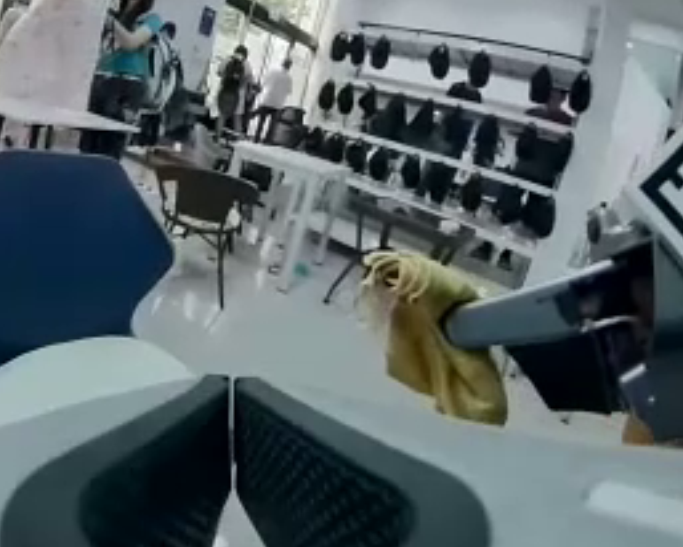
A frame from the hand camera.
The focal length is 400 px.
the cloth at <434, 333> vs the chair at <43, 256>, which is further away The chair
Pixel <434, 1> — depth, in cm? Roughly 343.9 cm
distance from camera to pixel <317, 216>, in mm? Roughly 3194 mm
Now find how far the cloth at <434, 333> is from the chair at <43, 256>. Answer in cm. Roughly 67.8 cm
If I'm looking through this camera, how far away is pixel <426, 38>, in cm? Roughly 289.2 cm
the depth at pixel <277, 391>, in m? Roughly 0.105 m
